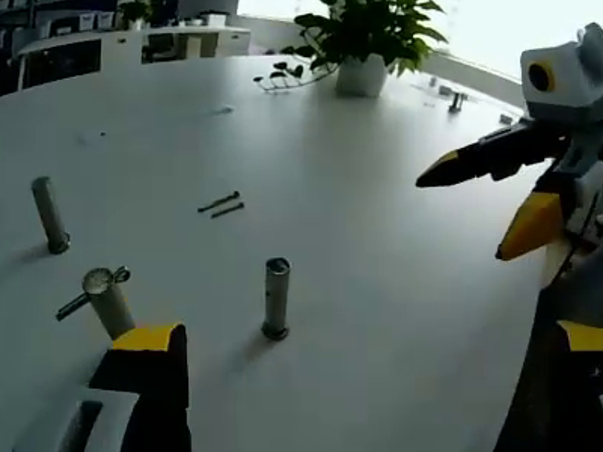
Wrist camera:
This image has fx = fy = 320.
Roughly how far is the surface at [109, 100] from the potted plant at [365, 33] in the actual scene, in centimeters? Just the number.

63

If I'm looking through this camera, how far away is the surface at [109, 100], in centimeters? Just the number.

56

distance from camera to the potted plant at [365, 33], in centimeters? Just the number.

68

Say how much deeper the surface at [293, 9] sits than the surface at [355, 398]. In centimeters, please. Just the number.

275

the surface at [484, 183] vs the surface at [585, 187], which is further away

surface at [484, 183]

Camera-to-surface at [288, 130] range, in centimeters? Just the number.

52

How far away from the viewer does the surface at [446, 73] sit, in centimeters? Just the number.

206

